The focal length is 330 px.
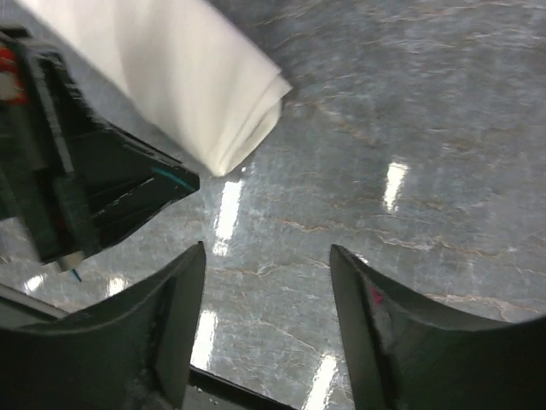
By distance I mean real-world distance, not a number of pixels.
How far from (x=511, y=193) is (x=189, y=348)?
0.215 meters

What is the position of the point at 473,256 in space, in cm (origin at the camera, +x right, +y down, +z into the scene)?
(13.9, 3.5, 22.8)

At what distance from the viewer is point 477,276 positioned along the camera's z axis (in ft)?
0.757

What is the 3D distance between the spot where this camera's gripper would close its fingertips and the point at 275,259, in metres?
0.119

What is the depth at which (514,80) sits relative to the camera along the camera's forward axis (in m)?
0.198

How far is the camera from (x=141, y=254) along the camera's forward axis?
0.978 ft

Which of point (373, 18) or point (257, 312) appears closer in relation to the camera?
point (373, 18)

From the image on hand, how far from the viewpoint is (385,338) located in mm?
77

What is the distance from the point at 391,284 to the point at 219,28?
18.8 centimetres

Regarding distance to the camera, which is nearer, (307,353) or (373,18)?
(373,18)

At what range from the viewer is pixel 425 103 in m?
0.213

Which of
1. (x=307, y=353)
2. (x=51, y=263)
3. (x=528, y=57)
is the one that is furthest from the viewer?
(x=307, y=353)

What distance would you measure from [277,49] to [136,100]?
0.106m

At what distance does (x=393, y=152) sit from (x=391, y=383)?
17.8 centimetres

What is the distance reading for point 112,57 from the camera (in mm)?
232

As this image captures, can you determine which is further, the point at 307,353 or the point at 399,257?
the point at 307,353

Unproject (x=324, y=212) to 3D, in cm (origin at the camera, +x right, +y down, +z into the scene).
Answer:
(3.9, 0.5, 24.7)

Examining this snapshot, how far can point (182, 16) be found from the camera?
208 mm

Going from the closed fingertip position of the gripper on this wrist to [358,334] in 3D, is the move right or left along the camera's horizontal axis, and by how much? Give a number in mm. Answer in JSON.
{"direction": "right", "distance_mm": 28}

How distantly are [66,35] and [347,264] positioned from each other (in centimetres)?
25.8

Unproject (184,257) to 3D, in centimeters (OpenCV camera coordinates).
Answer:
(-3.3, 2.0, 12.6)

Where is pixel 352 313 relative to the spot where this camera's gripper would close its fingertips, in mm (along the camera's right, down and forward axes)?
(28, 14, -43)

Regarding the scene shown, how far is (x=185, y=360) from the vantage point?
0.112 meters

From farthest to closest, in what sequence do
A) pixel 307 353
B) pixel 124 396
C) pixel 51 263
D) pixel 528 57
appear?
1. pixel 307 353
2. pixel 528 57
3. pixel 51 263
4. pixel 124 396

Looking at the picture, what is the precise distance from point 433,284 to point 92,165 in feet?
0.761

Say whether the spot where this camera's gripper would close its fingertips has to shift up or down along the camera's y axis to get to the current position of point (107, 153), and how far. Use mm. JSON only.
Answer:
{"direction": "up", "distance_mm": 47}

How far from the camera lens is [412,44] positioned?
20.7 cm
